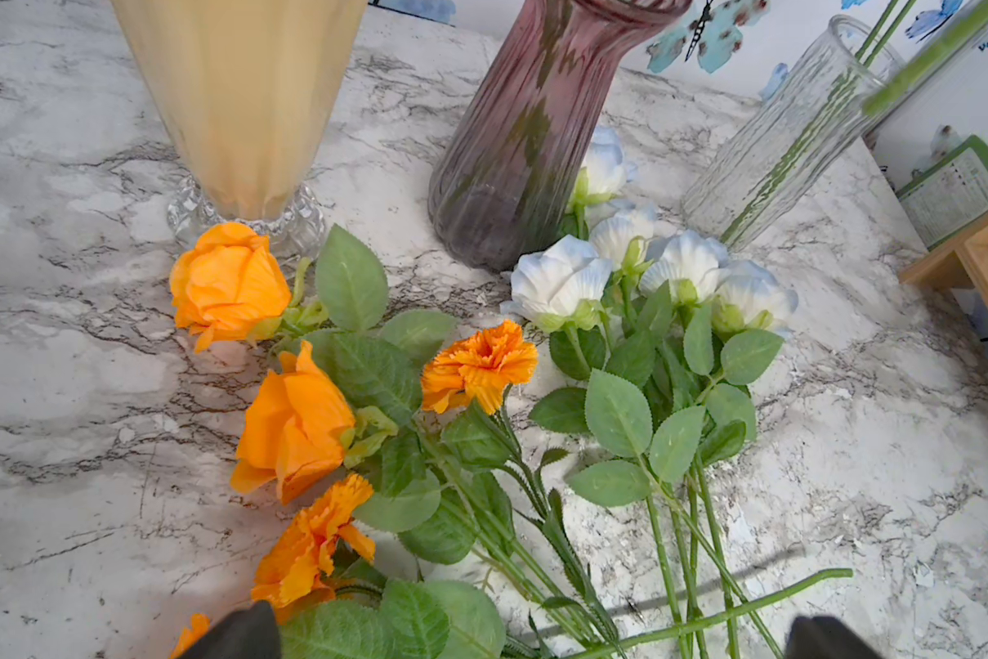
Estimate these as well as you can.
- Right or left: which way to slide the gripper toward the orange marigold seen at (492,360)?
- Left.
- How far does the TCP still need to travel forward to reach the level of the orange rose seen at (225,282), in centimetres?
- 21.0 cm.
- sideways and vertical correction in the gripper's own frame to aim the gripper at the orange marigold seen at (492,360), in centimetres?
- Left: 2.1 cm and down: 6.5 cm.
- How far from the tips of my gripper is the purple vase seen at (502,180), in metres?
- 0.303 m.
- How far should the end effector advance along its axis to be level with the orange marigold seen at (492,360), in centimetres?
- 20.1 cm.
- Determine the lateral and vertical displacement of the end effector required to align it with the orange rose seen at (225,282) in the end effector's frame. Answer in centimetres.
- Left: 16.3 cm and down: 2.4 cm.
